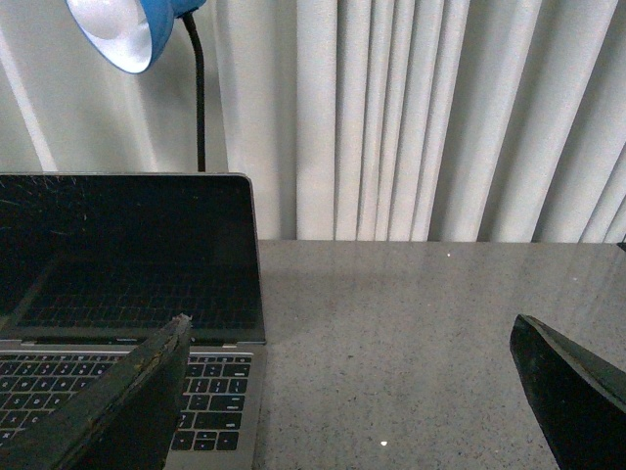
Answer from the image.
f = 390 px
### How far is the surface at (320,32) from where the picture was taken? I need it in cm.
45.7

### how far away is the surface at (318,377) from the camera in this shot
I need it in cm.
39.7

### Given the surface at (325,113) and the surface at (142,205), return the one farther from the camera.
surface at (325,113)

